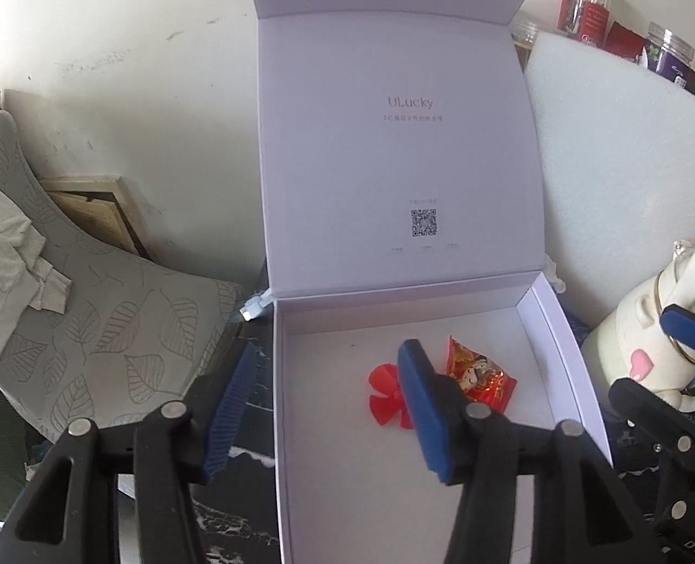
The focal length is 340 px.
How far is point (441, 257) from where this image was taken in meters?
0.239

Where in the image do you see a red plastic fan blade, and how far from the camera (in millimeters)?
(385, 388), 228 millimeters

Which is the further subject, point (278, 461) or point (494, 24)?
point (494, 24)

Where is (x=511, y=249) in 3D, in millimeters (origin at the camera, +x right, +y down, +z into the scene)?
(131, -23, 243)

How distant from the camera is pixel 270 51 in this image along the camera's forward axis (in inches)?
8.02

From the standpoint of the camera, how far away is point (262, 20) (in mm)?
198

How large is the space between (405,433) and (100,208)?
78.1 cm

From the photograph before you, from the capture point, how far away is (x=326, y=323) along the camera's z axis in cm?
26.8

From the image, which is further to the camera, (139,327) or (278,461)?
(139,327)

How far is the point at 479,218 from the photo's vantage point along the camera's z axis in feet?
0.775

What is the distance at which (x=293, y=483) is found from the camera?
0.206 m

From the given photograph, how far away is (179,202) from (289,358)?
0.503 metres

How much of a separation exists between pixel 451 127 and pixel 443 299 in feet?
0.443

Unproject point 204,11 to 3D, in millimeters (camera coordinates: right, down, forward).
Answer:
(-186, -355, 303)

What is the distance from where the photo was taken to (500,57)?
21.6 centimetres

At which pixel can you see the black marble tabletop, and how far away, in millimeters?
(241, 519), 190 millimeters

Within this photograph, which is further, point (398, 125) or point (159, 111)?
point (159, 111)

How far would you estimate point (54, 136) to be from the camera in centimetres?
48.5

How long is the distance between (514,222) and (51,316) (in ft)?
2.620
